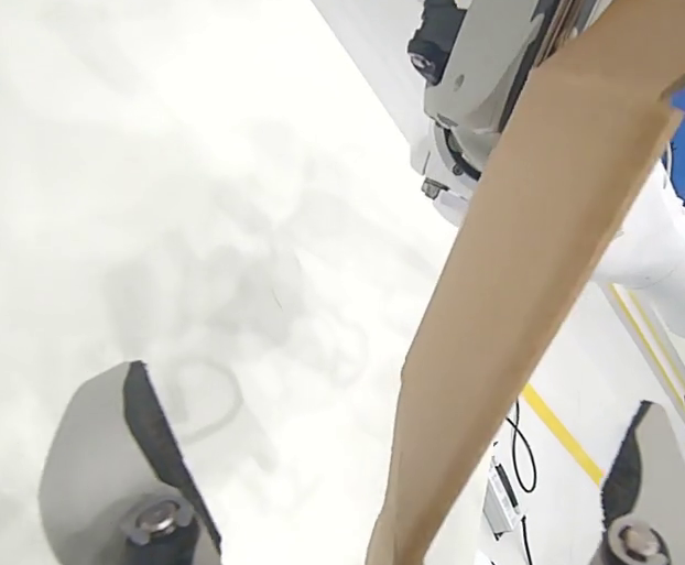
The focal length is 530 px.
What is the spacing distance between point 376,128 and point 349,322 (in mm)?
262

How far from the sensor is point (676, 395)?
3399 millimetres

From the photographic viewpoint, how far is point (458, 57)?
0.185 metres

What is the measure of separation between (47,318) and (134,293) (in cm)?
5.3

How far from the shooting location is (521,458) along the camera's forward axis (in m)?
1.734

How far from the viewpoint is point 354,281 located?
0.490 meters

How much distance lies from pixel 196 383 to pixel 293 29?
397 mm

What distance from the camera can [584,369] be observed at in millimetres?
2431

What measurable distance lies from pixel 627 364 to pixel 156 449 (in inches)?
131.73

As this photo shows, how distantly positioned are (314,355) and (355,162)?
23.5 centimetres

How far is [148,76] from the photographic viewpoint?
41.2cm

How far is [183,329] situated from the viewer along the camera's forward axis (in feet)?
1.122

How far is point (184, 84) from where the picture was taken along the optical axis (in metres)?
0.437

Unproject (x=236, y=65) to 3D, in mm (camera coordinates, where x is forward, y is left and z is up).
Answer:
(490, 86, 176)

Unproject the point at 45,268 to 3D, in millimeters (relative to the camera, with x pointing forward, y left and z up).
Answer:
(299, 155, 6)

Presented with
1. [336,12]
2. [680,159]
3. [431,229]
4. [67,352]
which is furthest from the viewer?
[680,159]

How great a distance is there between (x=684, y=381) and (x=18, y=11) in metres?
4.130

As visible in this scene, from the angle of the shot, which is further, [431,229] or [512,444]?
[512,444]

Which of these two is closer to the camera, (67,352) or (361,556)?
(67,352)

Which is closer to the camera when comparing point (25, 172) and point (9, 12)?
point (25, 172)

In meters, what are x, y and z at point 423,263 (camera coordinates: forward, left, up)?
(0.590, -0.088, 0.021)

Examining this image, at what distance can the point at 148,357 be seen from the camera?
0.317m

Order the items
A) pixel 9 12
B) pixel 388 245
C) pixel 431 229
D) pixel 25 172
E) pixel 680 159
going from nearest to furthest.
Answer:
pixel 25 172 → pixel 9 12 → pixel 388 245 → pixel 431 229 → pixel 680 159
